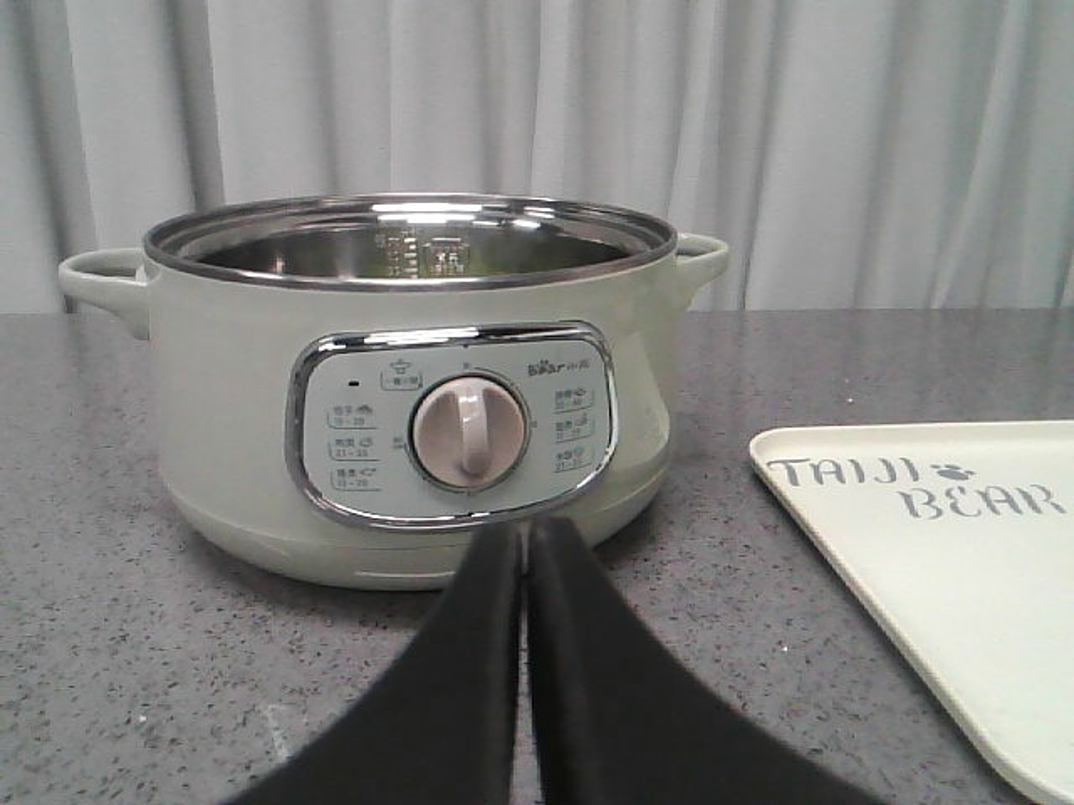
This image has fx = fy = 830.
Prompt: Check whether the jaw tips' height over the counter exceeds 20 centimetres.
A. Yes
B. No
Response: B

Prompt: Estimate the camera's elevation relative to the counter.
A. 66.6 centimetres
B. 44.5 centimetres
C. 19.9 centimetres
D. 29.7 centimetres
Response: C

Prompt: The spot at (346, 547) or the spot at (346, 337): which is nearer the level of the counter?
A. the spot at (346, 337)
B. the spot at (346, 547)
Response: B

